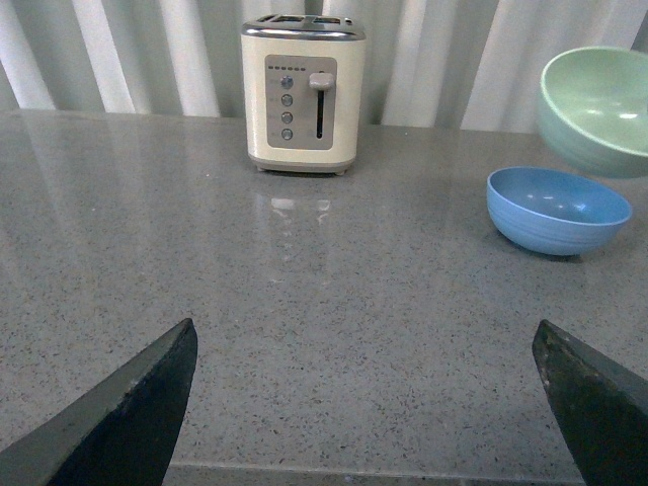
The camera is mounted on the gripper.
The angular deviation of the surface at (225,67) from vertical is 6 degrees.
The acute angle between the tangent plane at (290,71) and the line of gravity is 0 degrees.
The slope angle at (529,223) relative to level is 71 degrees.
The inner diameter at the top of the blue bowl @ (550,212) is 12.7 cm.
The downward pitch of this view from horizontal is 31 degrees.
